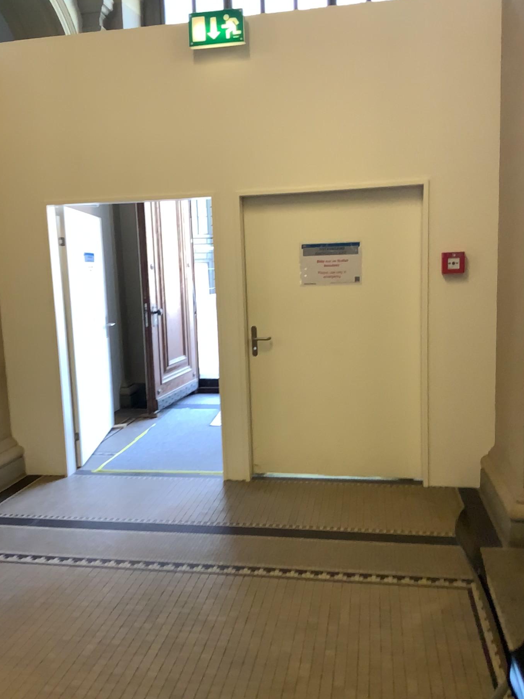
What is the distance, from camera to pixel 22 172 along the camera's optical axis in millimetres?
4385

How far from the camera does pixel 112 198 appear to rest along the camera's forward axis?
429cm

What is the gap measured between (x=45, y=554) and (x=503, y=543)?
246 cm

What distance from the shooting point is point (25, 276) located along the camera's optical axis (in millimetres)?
4485

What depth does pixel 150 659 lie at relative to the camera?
243 cm

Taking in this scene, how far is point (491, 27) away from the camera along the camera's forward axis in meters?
3.71

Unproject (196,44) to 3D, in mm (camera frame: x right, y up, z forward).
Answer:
(-430, 1993, 4000)

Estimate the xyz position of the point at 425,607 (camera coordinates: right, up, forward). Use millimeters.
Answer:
(721, -1137, 2731)

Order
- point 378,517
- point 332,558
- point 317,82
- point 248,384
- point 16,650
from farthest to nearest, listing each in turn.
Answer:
1. point 248,384
2. point 317,82
3. point 378,517
4. point 332,558
5. point 16,650

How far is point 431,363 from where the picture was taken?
406 cm

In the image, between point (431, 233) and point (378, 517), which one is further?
point (431, 233)

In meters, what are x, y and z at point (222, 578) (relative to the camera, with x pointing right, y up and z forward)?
(-0.20, -1.13, 3.05)

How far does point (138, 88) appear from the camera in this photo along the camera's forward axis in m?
4.14

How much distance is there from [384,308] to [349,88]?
4.72 ft

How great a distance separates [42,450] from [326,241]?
261 cm

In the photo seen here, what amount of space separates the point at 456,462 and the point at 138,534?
2.13m

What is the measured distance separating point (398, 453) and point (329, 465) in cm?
49

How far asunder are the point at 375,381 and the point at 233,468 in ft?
3.86

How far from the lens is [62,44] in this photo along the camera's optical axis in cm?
423

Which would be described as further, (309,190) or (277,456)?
(277,456)

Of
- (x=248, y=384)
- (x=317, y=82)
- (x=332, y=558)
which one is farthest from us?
(x=248, y=384)

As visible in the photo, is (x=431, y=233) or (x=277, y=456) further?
(x=277, y=456)

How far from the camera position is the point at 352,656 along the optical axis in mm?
2413
